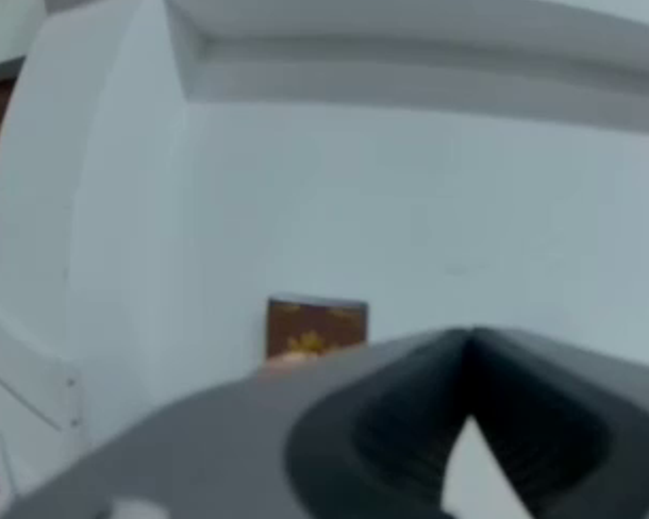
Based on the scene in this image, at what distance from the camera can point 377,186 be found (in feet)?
1.79

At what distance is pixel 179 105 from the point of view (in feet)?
2.13

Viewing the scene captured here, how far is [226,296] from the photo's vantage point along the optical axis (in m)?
0.63

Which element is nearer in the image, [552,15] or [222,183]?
[552,15]

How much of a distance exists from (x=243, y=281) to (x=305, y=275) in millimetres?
117

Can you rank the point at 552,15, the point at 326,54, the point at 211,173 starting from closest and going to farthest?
the point at 552,15 < the point at 326,54 < the point at 211,173

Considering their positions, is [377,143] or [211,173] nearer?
[377,143]

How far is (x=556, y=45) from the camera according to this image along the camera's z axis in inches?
15.39

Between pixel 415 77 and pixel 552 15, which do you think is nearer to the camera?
pixel 552 15

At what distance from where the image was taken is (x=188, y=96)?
0.66 metres

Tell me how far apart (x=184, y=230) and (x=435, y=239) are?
47.2 cm

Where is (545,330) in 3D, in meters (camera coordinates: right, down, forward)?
(0.357, 0.145, 0.469)

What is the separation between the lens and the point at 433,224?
51.9cm

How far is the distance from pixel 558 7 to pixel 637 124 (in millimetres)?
313

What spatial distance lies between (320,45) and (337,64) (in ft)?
0.21

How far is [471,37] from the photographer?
45.0 centimetres

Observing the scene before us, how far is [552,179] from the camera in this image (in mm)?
451

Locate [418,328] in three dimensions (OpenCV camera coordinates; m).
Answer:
(0.147, 0.119, 0.533)

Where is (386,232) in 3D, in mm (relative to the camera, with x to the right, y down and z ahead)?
(101, -43, 542)

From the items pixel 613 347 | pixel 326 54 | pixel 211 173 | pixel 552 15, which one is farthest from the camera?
pixel 211 173

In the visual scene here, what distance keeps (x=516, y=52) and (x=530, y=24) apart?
9.4cm

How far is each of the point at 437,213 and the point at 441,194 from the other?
3.4 centimetres

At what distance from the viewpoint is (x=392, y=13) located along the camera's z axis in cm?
44.8
